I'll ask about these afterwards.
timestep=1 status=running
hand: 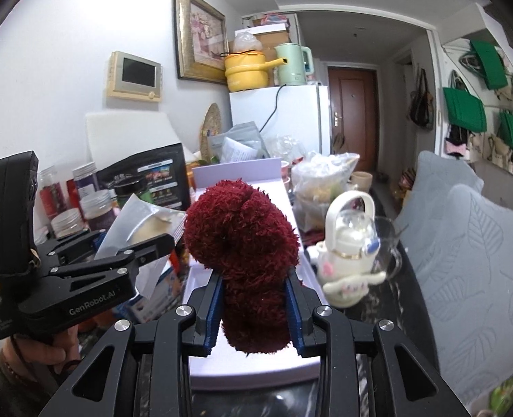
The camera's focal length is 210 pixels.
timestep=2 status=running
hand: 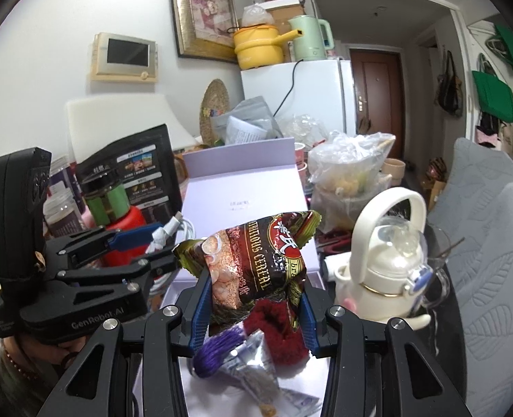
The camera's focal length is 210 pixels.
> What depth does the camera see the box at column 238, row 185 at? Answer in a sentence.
It's roughly 388mm from the lens.
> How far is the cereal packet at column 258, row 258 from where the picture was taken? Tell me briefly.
About 98mm from the camera.
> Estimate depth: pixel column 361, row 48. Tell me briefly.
About 2383mm from the camera.
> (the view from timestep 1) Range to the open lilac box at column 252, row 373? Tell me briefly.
Estimated at 189mm.
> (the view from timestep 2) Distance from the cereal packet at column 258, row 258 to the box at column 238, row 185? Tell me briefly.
Somewhere around 300mm.
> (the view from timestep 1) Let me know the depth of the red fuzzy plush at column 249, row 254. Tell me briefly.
Somewhere near 103mm.
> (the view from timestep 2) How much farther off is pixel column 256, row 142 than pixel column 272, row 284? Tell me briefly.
295mm, approximately.
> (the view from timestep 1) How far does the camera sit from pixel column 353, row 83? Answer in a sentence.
It's 2976mm away.
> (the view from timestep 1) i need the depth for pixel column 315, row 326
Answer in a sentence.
It's roughly 73mm from the lens.
